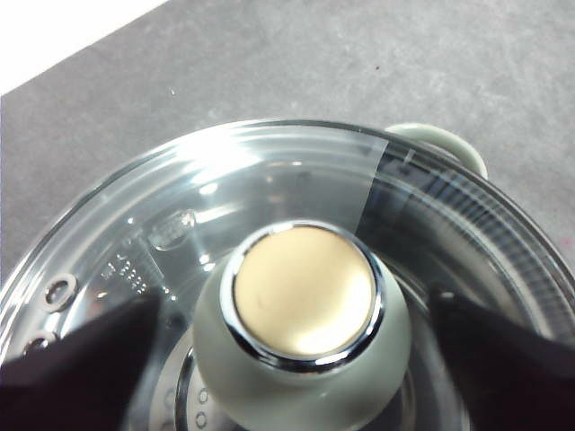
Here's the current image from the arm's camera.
(1) What is the depth value of the surface at x=472, y=121?
Solution: about 416 millimetres
(2) Which is farther away in this picture, the surface at x=251, y=162 or the surface at x=552, y=257?
Solution: the surface at x=251, y=162
(3) Can you estimate how far the surface at x=499, y=229 is from the surface at x=464, y=114?
Solution: about 257 millimetres
(4) Depth reading at the surface at x=363, y=389?
Solution: about 120 millimetres
(5) From the camera's point of view, which is nearer: the surface at x=361, y=23 or the surface at x=464, y=114?
Solution: the surface at x=464, y=114
(6) is the camera less than 290 millimetres away from the surface at x=499, y=229
Solution: yes
